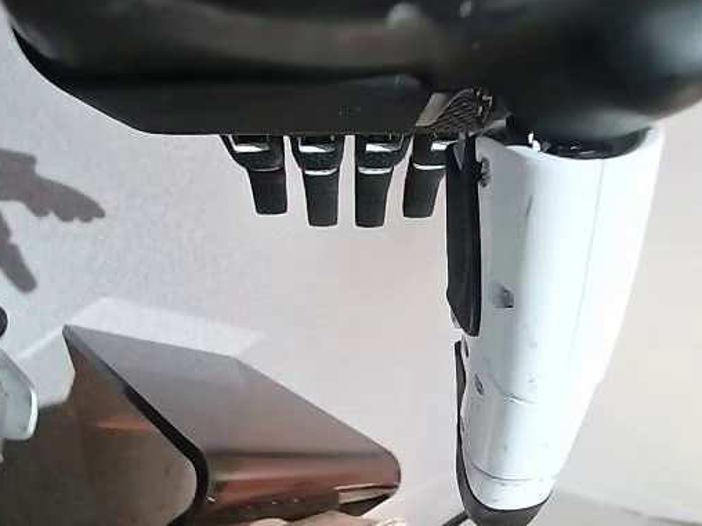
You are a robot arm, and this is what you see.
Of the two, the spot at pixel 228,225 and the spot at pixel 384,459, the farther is the spot at pixel 228,225.
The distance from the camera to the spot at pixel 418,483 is 1089 millimeters.
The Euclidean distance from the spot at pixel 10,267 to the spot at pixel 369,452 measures 421 millimeters.
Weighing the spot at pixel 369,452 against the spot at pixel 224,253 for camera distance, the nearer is the spot at pixel 369,452.
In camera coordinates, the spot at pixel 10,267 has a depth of 473 millimeters.
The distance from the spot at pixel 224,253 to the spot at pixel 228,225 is 41 millimeters.
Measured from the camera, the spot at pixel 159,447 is 349 millimeters away.
